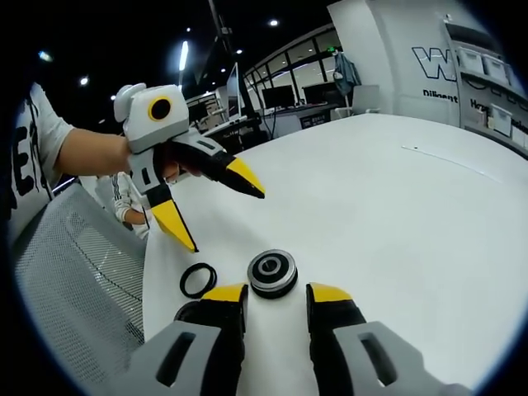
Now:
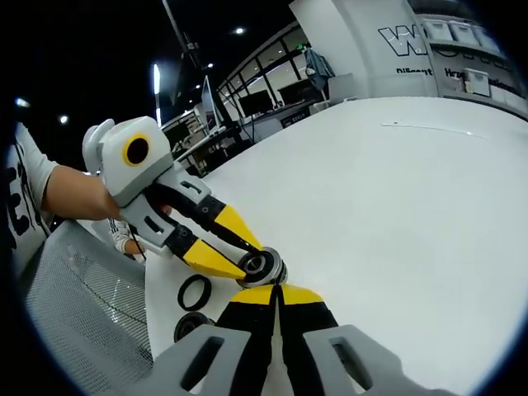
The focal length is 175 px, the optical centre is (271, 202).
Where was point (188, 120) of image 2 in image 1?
[208, 101]
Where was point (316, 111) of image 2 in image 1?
[337, 118]
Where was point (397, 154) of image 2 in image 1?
[412, 180]
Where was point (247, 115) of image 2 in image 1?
[267, 106]
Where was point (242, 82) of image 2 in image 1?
[268, 73]
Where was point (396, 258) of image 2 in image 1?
[396, 281]
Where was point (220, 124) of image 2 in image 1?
[242, 113]
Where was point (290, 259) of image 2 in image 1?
[300, 264]
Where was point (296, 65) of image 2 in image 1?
[324, 66]
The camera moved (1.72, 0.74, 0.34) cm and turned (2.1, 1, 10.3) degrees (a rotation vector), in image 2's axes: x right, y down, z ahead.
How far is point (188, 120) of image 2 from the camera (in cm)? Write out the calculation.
Same point in image 1: (208, 101)
Lens distortion: too large to triangulate
Depth ≈ 386.1 cm
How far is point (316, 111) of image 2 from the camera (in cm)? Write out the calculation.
Same point in image 1: (337, 118)
Lens distortion: too large to triangulate
Depth ≈ 193.6 cm
